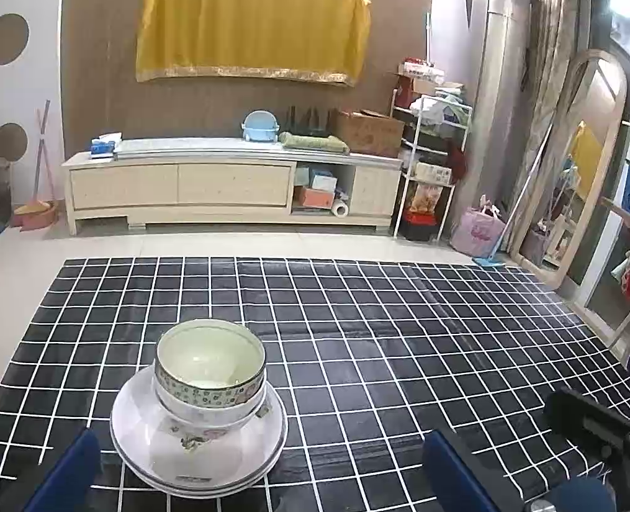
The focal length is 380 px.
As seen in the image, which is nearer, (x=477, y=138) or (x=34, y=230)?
(x=34, y=230)

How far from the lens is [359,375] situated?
513 millimetres

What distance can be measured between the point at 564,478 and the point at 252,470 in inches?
17.06

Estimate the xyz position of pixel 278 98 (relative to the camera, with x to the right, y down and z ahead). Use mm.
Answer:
(-178, -898, 2017)

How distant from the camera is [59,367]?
1.359 ft

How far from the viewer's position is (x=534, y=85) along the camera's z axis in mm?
1924

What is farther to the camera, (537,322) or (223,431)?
(537,322)

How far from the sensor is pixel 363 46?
191.3cm

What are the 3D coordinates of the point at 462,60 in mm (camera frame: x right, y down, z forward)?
(957, -1252, 2050)

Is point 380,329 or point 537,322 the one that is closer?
point 380,329

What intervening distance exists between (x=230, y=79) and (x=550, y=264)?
2.579m

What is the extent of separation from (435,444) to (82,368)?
18.93 inches

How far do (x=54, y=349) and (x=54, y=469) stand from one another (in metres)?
0.486

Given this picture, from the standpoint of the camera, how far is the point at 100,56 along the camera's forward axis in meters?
1.618

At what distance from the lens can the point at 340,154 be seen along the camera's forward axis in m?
1.961

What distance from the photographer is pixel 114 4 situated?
4.935ft

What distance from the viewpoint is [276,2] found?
169.3 centimetres
